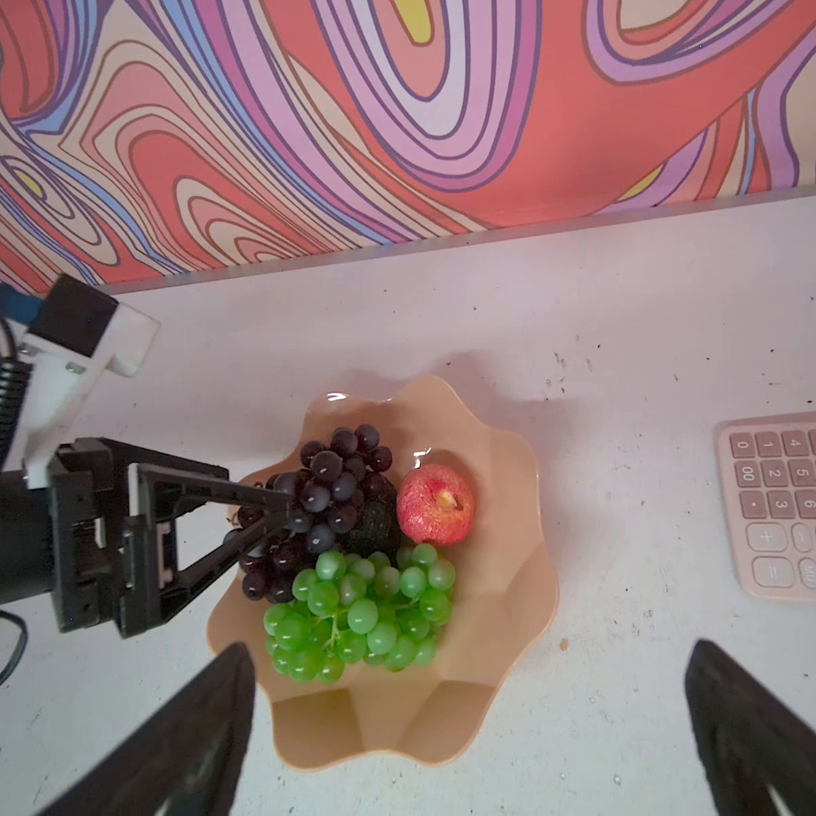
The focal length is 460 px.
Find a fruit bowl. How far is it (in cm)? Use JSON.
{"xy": [414, 712], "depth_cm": 30.3}
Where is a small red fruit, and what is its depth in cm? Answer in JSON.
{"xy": [436, 502], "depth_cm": 34.3}
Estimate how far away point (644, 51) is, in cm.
40.6
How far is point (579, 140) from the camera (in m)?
0.473
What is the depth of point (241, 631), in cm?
32.9
